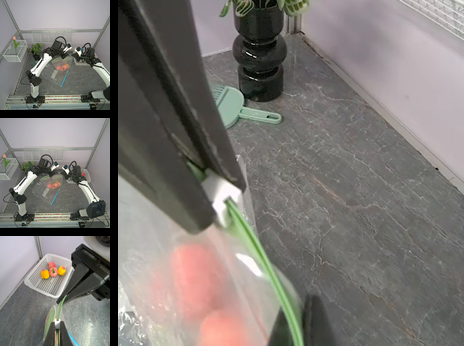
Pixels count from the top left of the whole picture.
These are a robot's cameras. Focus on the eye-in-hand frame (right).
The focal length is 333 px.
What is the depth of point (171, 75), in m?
0.090
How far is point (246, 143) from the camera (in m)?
0.583
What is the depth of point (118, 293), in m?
0.397
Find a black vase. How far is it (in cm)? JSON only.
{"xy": [261, 52], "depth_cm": 60.0}
